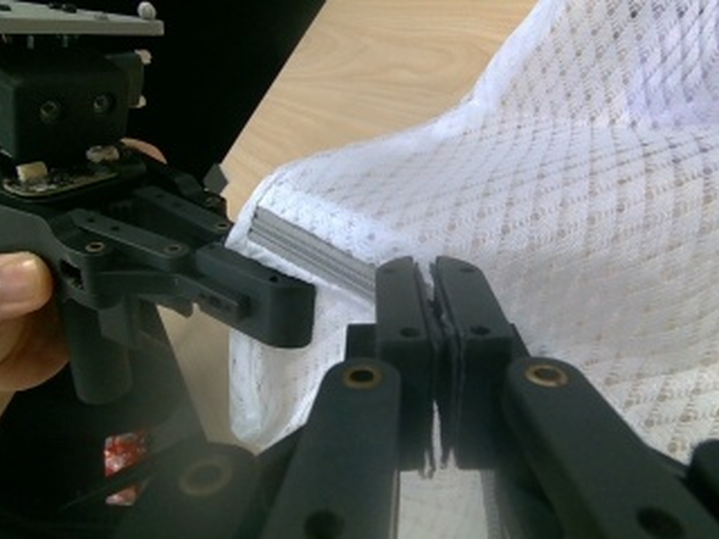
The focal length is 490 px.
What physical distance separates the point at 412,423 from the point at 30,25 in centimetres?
15.8

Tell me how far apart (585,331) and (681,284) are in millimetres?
28

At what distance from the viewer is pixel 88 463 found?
137.8 centimetres

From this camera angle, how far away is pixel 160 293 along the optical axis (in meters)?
0.14

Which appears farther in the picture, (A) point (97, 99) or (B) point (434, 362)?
(A) point (97, 99)

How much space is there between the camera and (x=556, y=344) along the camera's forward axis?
0.12 m

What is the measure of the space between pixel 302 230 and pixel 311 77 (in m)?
0.28

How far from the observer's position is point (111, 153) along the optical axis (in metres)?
0.18

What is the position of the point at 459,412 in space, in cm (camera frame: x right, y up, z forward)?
(1.6, -2.2, 7.6)

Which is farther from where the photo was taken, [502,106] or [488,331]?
[502,106]

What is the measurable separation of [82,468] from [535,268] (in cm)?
157.3

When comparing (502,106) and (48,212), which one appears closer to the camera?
(48,212)

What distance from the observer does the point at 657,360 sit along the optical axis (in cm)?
12.5

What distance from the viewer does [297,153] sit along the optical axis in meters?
0.35

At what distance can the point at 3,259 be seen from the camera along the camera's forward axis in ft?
0.47

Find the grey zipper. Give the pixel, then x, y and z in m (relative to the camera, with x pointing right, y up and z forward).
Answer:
(311, 248), at (-0.013, 0.006, 0.131)

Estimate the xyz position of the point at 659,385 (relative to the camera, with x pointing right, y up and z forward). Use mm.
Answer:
(76, -29, 120)

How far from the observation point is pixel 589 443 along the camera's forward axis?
54 mm
